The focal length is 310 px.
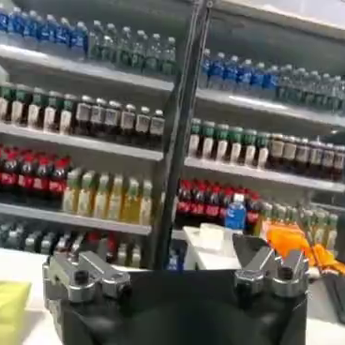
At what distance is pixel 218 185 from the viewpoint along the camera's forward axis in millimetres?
1572

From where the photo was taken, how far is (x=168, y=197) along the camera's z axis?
136.8 centimetres

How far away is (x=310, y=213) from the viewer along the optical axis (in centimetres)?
161.8

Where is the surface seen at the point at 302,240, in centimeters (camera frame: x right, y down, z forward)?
(46.7, 24.5, 112.2)

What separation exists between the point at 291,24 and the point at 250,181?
0.825m

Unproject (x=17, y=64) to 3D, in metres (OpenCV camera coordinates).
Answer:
(-0.761, -0.529, 1.503)

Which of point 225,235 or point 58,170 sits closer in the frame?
point 225,235

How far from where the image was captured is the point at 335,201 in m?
1.710

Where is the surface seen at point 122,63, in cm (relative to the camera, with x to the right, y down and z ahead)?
(-24.3, -52.5, 149.9)

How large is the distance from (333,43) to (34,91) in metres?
1.461

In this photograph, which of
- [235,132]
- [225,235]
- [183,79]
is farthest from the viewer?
[235,132]

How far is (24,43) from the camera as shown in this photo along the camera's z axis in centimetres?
144.2

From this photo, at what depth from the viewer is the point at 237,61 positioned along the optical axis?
1569 mm

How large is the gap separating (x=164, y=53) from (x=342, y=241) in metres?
1.304

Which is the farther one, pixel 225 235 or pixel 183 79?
pixel 183 79

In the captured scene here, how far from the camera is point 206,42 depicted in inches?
61.23

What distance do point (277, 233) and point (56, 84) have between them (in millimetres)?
1347

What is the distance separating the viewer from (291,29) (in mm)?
1527

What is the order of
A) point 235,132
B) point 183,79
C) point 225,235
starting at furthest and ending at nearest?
point 235,132, point 183,79, point 225,235

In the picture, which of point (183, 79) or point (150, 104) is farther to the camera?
point (150, 104)

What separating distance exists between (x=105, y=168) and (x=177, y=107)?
2.035 ft

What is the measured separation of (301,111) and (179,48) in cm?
68.9

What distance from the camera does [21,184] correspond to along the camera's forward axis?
138.8 cm
